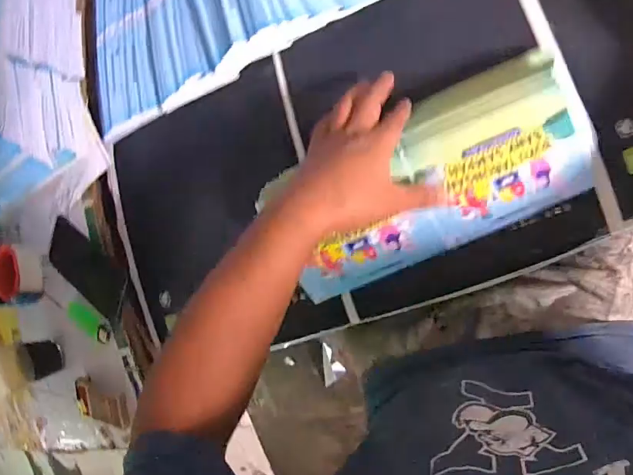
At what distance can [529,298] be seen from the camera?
46.1 centimetres

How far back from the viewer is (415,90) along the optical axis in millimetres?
437

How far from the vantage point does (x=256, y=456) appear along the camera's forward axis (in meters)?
1.47

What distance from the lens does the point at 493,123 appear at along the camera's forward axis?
383 mm

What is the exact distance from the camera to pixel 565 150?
1.244ft

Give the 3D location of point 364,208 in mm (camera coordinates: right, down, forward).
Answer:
(37, -22, 363)

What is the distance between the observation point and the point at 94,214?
1.934 ft

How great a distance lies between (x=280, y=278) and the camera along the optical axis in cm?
35.2

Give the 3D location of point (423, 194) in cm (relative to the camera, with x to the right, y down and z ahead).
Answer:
(8.8, -3.5, 38.4)

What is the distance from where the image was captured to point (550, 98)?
36.3 cm

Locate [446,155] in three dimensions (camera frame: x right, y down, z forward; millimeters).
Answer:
(113, -72, 402)

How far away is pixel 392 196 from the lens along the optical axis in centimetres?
37.6
